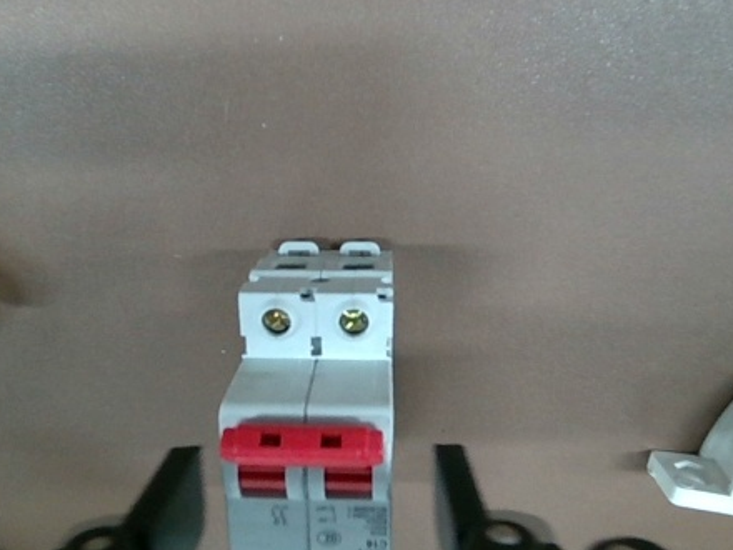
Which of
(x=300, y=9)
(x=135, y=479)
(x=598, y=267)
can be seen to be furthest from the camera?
(x=135, y=479)

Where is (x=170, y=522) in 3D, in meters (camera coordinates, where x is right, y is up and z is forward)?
(-0.040, -0.051, 0.135)

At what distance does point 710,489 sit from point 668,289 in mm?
59

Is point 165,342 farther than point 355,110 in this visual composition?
Yes

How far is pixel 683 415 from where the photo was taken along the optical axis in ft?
0.663

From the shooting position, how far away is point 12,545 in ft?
0.753

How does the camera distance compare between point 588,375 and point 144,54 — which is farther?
point 588,375

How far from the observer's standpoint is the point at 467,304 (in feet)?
0.634

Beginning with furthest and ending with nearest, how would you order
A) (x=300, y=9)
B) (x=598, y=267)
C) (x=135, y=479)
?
(x=135, y=479) > (x=598, y=267) > (x=300, y=9)

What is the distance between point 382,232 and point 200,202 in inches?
2.10

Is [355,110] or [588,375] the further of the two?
[588,375]

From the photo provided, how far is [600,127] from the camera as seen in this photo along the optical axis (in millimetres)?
175

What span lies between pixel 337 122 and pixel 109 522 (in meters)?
0.158

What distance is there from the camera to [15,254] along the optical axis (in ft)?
0.635

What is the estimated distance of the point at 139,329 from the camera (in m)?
0.200

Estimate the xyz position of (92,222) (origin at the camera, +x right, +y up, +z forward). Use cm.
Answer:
(-8.1, 1.6, 18.9)

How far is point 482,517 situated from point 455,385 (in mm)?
78

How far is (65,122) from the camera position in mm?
180

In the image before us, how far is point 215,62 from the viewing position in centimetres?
17.3

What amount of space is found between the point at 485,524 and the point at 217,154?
0.119 meters

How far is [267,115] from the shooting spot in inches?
6.97

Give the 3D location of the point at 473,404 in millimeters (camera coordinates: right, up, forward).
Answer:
(33, -40, 204)

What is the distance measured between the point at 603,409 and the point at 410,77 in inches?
4.61
